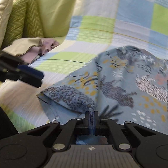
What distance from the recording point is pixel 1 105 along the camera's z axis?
212 mm

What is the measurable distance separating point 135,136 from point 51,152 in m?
0.06

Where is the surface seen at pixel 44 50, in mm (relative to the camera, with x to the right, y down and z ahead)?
(-181, -152, 461)

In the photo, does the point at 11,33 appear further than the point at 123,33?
Yes

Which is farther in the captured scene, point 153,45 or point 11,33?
point 11,33

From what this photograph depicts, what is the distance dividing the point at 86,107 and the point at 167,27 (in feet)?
1.75

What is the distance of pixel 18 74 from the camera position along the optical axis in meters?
0.15

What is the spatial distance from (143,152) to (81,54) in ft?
1.16

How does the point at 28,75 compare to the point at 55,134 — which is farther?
the point at 28,75

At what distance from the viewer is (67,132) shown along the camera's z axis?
0.233 ft

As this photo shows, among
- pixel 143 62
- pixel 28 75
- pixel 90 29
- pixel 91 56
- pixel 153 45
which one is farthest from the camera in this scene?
pixel 90 29

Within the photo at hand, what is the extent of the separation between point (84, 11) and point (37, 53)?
315 millimetres

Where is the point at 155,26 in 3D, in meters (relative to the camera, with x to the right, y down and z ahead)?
(0.324, -0.278, 0.382)

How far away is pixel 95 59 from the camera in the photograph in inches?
11.22

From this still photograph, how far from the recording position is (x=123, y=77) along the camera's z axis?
0.777 feet

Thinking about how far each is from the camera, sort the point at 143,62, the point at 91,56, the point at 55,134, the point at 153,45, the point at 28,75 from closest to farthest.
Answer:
the point at 55,134 → the point at 28,75 → the point at 143,62 → the point at 91,56 → the point at 153,45

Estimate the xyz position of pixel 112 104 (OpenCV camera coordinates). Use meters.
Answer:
(0.048, 0.034, 0.181)

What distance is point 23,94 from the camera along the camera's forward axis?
23.1 cm

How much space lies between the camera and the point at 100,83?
0.23 metres

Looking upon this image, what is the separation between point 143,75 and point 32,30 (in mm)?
737

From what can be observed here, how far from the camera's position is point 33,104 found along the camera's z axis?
0.20 m

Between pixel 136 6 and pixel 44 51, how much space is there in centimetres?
47.3

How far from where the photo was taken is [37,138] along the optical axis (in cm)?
5.9
